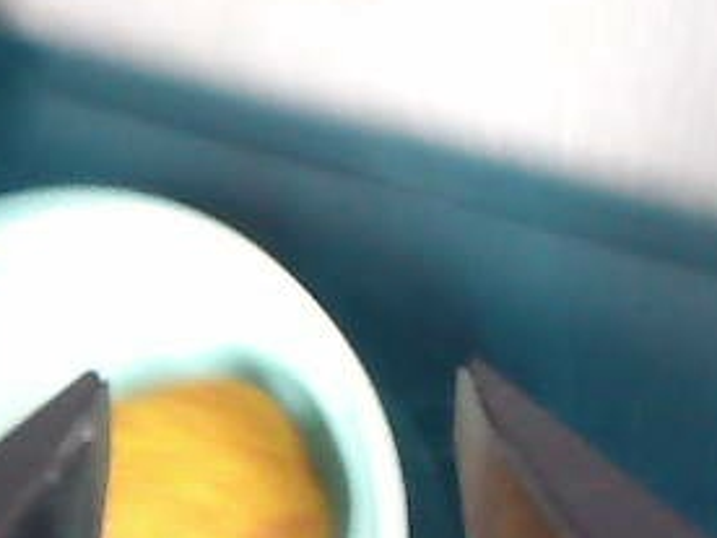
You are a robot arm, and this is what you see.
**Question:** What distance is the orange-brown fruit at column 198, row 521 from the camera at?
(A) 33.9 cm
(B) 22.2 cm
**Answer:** (B) 22.2 cm

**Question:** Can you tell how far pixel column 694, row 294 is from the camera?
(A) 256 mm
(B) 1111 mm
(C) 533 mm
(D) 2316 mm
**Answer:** (A) 256 mm

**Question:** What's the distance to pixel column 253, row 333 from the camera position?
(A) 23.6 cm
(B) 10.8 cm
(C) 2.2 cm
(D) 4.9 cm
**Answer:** (A) 23.6 cm

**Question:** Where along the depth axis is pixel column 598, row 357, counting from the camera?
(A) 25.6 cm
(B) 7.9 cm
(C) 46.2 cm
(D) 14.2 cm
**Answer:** (A) 25.6 cm

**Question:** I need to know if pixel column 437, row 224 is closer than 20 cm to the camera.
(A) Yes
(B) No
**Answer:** (B) No

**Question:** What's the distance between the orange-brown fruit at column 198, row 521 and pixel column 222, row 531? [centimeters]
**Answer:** 0.5 cm

